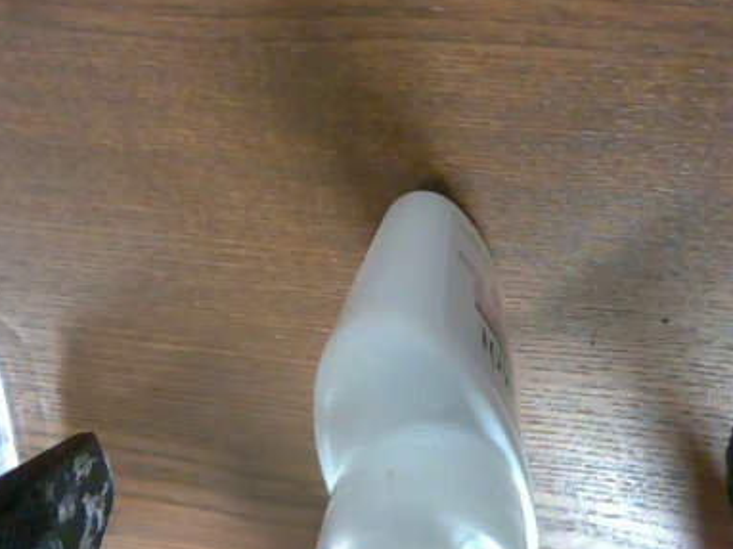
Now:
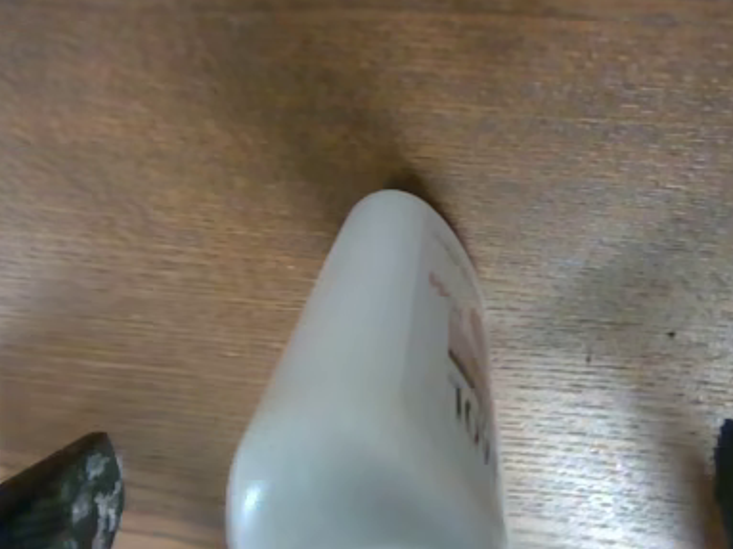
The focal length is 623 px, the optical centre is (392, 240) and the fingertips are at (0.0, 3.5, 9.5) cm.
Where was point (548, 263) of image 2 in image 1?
[556, 256]
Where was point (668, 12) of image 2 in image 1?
[655, 44]
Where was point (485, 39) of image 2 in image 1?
[502, 65]
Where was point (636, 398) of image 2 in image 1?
[635, 379]
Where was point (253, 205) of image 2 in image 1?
[304, 205]
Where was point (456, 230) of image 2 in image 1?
[478, 227]
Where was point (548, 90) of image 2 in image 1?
[555, 108]
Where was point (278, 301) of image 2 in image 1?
[323, 289]
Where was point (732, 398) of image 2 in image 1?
[720, 380]
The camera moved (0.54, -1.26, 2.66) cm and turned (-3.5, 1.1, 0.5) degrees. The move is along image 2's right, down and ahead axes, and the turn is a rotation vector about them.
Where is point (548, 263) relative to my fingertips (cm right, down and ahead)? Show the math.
Same point in image 1: (556, 256)
Lens distortion: small
With the camera's turn undone = (556, 256) rotated by (3.5, -1.1, -0.5) degrees = (543, 217)
Parallax in y = 217 − 263 = -46 px
Pixels from centre = 217 − 240 = -23 px
Depth = (focal length × move down − pixels from centre × move ahead) / parallax = (623 × (-1.26) − (-23) × 2.66) / (-46) = (-784.98 − (-61.18)) / (-46) = -723.8 / (-46) = 15.7 cm
Right of the camera = (x − centre x) × depth / focal length = (548 − 392) × 15.7 / 623 = 3.9 cm
Down from the camera = (y − centre y) × depth / focal length = (263 − 240) × 15.7 / 623 = 0.6 cm
Offset = (right, down, depth) − fingertips = (3.9, 0.6, 15.7) − (0.0, 3.5, 9.5) = (3.9, -2.9, 6.2) cm
Between the fingers? no
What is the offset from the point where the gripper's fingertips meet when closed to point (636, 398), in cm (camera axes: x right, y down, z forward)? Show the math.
Same point in image 1: (635, 379)
Lens distortion: small
With the camera's turn undone = (635, 379) rotated by (3.5, -1.1, -0.5) degrees = (620, 337)
Parallax in y = 337 − 398 = -61 px
Pixels from centre = 337 − 240 = 97 px
Depth = (focal length × move down − pixels from centre × move ahead) / parallax = (623 × (-1.26) − 97 × 2.66) / (-61) = (-784.98 − 258.02) / (-61) = -1043 / (-61) = 17.1 cm
Right of the camera = (x − centre x) × depth / focal length = (636 − 392) × 17.1 / 623 = 6.7 cm
Down from the camera = (y − centre y) × depth / focal length = (398 − 240) × 17.1 / 623 = 4.3 cm
Offset = (right, down, depth) − fingertips = (6.7, 4.3, 17.1) − (0.0, 3.5, 9.5) = (6.7, 0.8, 7.6) cm
Between the fingers? no
